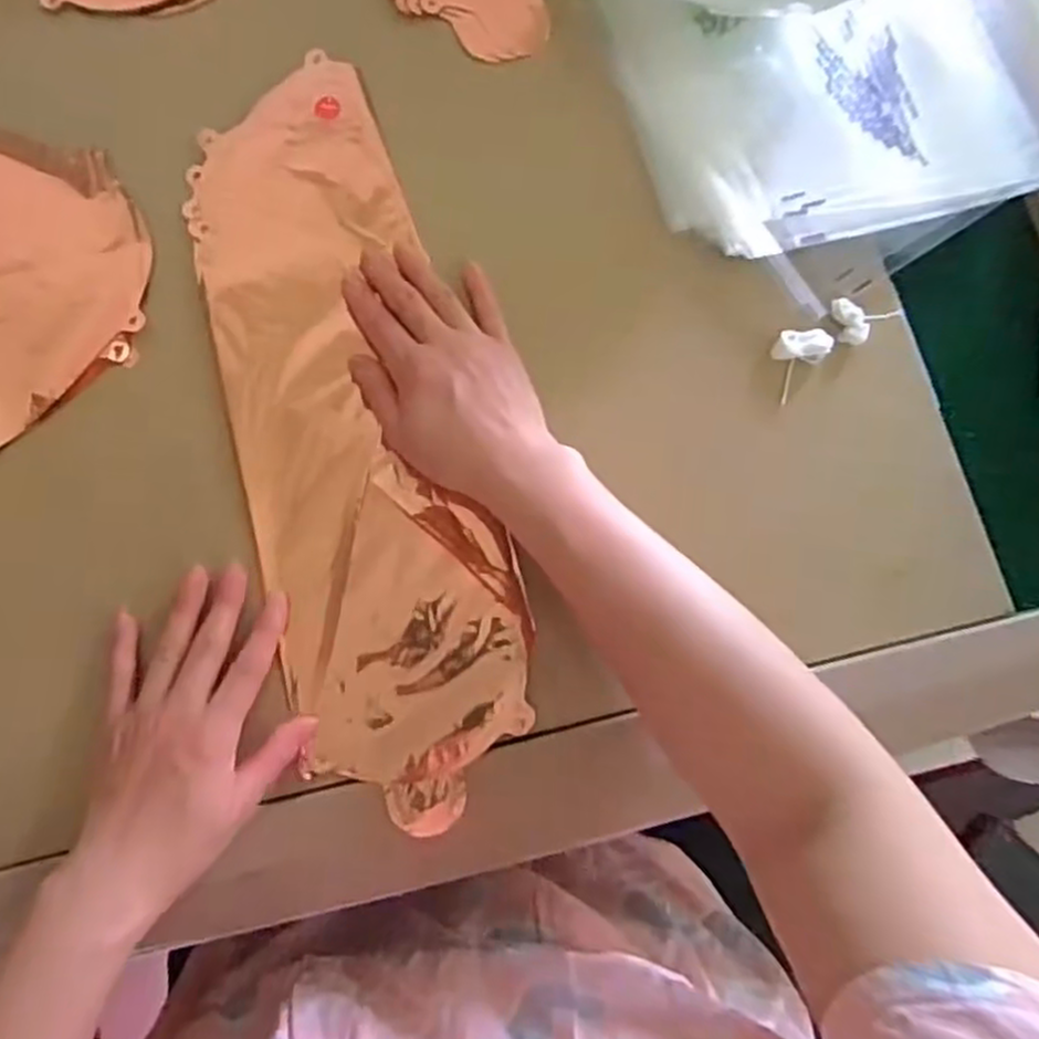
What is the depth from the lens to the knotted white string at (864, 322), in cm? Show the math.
Edge pixels: (828, 312), (902, 312)
Physical size parallel to the image plane ≈ 4.3 cm
Size in pixels = 902 − 828 = 74 px
Focal length ≈ 800 px
Distance = focal length × physical size ÷ size in pixels = 800 × 4.3 ÷ 74 = 46.5 cm
